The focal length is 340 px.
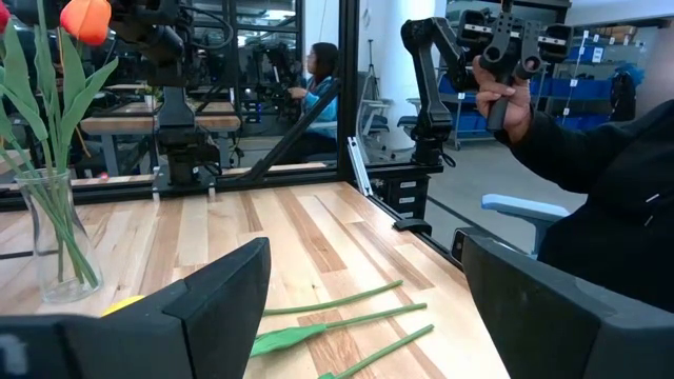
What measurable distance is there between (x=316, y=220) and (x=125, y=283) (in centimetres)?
31.1

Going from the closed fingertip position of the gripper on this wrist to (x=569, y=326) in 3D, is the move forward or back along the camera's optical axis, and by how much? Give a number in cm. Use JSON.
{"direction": "back", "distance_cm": 4.5}

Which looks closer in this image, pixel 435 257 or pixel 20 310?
pixel 20 310

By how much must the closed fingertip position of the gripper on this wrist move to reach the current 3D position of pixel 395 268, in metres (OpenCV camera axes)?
(0.068, 0.088, 0.371)

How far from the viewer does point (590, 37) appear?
14.206 ft

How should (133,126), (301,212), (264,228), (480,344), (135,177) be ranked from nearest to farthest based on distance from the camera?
(480,344), (264,228), (301,212), (135,177), (133,126)

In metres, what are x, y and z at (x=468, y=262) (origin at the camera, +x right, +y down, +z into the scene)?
(0.039, 0.021, 0.103)

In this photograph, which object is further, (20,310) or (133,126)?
(133,126)

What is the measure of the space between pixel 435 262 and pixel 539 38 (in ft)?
1.079

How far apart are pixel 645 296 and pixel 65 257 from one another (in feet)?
2.300

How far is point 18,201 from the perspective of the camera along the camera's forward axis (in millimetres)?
652

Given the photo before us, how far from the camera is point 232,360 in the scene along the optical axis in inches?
3.07

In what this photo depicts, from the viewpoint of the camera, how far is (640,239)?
1.440 feet

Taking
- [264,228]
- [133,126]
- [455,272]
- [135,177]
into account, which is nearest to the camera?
[455,272]

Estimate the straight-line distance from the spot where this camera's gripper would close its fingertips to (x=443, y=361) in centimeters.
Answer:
27.4

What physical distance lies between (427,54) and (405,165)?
0.288 meters

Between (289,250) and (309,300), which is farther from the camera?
(289,250)

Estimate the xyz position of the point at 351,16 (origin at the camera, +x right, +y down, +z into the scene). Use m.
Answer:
(0.025, -0.391, 0.749)

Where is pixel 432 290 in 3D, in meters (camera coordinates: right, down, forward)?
(0.118, 0.123, 0.434)

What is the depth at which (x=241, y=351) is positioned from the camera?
0.083 meters

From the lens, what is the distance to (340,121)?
2.693 ft

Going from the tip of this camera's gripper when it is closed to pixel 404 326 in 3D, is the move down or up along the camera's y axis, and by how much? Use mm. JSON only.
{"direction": "down", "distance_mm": 126}

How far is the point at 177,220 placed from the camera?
61.8cm

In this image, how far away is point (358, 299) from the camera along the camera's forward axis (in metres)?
0.414

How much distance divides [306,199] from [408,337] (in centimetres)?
42.8

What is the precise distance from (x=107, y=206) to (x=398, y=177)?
66.8 centimetres

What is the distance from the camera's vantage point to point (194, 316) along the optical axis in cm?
6.2
